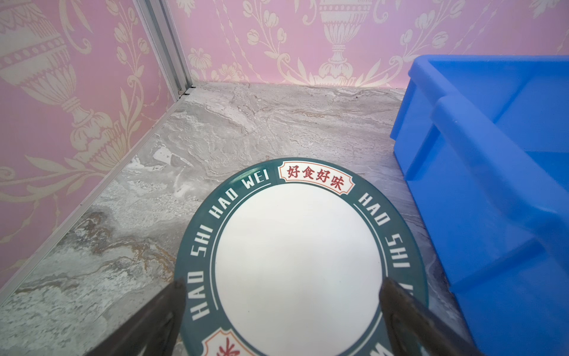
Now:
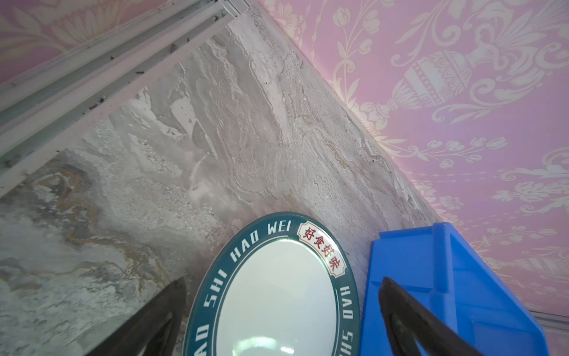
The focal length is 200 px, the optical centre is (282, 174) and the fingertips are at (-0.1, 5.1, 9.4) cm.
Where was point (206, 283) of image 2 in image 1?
[188, 237]
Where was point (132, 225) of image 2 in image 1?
[135, 229]
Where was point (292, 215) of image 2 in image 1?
[263, 164]
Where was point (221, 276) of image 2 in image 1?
[206, 231]
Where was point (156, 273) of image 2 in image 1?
[156, 253]
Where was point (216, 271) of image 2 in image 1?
[197, 226]
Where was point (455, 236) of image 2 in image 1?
[442, 59]
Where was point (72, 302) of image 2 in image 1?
[98, 289]
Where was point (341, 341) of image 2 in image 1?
[388, 249]
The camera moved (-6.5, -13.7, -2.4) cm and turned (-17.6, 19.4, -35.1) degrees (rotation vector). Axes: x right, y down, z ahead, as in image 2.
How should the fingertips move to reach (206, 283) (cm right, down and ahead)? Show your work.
Match in image 1: (188, 237)
Lens distortion: small
Corrected for the turn = (188, 237) rotated by (17.6, -19.4, 35.1) degrees = (83, 78)
Disparity in y = 78 − 283 = -205 px
Pixels from centre = 78 − 174 = -96 px
Depth = (focal length × move down − pixels from centre × move ahead) ÷ disparity = (200 × (-13.7) − (-96) × (-2.4)) ÷ (-205) = (-2740 − 230.4) ÷ (-205) = -2970.4 ÷ (-205) = 14.5 cm
Right of the camera ≈ -5.5 cm
Down from the camera ≈ 7.4 cm
From the fingertips = (right, down, depth) − fingertips = (-5.5, 7.4, 14.5) − (-0.1, 5.1, 9.4) = (-5.4, 2.3, 5.1) cm
Between the fingers? no
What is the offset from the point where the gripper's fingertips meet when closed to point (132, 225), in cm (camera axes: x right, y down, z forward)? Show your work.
Match in image 1: (135, 229)
Lens distortion: small
Corrected for the turn = (135, 229) rotated by (17.6, -19.4, 35.1) degrees = (-5, 12)
Disparity in y = 12 − 225 = -213 px
Pixels from centre = 12 − 174 = -162 px
Depth = (focal length × move down − pixels from centre × move ahead) ÷ disparity = (200 × (-13.7) − (-162) × (-2.4)) ÷ (-213) = (-2740 − 388.8) ÷ (-213) = -3128.8 ÷ (-213) = 14.7 cm
Right of the camera ≈ -11.1 cm
Down from the camera ≈ 3.5 cm
From the fingertips = (right, down, depth) − fingertips = (-11.1, 3.5, 14.7) − (-0.1, 5.1, 9.4) = (-11.0, -1.6, 5.3) cm
Between the fingers? no
